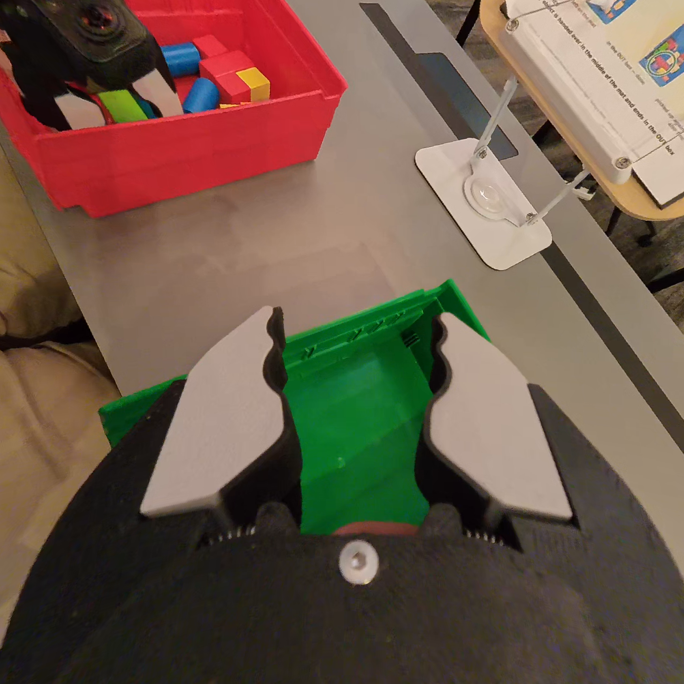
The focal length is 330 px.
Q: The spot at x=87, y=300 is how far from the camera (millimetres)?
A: 305 mm.
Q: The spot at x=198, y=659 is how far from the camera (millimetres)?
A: 42 mm.
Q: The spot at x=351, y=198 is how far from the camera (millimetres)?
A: 430 mm.
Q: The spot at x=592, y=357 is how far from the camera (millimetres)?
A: 456 mm.
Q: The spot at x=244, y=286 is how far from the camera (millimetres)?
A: 351 mm.
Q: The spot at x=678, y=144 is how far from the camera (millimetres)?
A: 302 mm.
